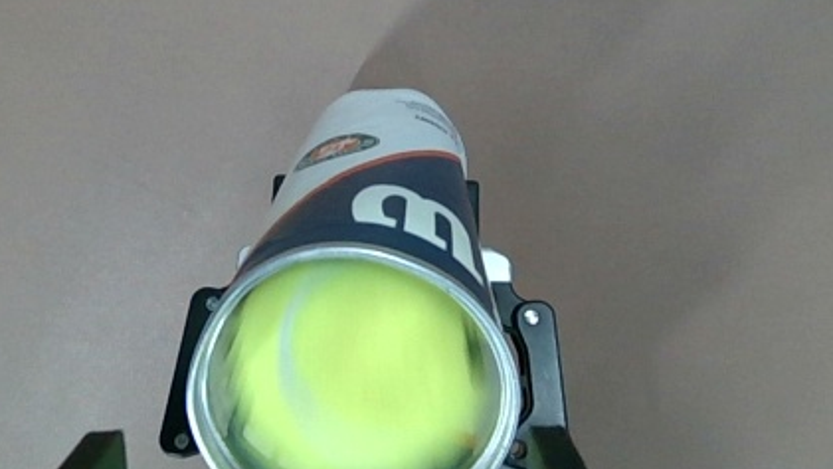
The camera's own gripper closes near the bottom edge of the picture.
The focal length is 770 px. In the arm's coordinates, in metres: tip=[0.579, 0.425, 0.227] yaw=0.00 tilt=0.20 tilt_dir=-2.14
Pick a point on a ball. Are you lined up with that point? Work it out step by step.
Ball: at (353, 388)
Going straight down, the gripper lands at: (330, 439)
Offset right in the image ≈ 0.005 m
Offset up in the image ≈ 0.010 m
Image right, in the arm's axes = (cos(yaw), sin(yaw)) = (cos(0.00), sin(0.00)) = (1.000, 0.000)
Image up, in the arm's axes = (-sin(yaw), cos(yaw)) = (0.000, 1.000)
Move = offset right × image right + offset up × image up = 0.005 × (1.000, 0.000) + 0.010 × (0.000, 1.000) = (0.005, 0.010) m
Target = tip + move = (0.579, 0.425) + (0.005, 0.010) = (0.584, 0.435) m
Length of the move = √(0.005² + 0.010²) = 0.011 m
Lined up (within 0.02 m)? 0.011 < 0.02, so yes
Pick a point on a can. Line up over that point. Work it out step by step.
Can: at (394, 200)
Going straight down, the gripper lands at: (330, 439)
Offset right in the image ≈ 0.013 m
Offset up in the image ≈ 0.047 m
Image right, in the arm's axes = (cos(yaw), sin(yaw)) = (cos(0.00), sin(0.00)) = (1.000, 0.000)
Image up, in the arm's axes = (-sin(yaw), cos(yaw)) = (0.000, 1.000)
Move = offset right × image right + offset up × image up = 0.013 × (1.000, 0.000) + 0.047 × (0.000, 1.000) = (0.013, 0.047) m
Target = tip + move = (0.579, 0.425) + (0.013, 0.047) = (0.592, 0.472) m
Length of the move = √(0.013² + 0.047²) = 0.049 m
Lined up already (within 0.02 m)? 0.049 ≥ 0.02, so no
